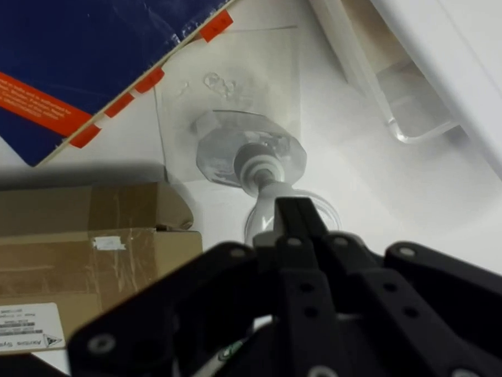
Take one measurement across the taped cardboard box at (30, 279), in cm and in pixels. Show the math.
Real size ≈ 14.3 cm
Edges: (24, 190), (35, 351)
Size in the image = √((35 − 24)² + (351 − 190)²) = 161 px
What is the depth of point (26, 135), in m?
0.30
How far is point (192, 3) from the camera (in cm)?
29.0
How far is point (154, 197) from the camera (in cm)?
33.0
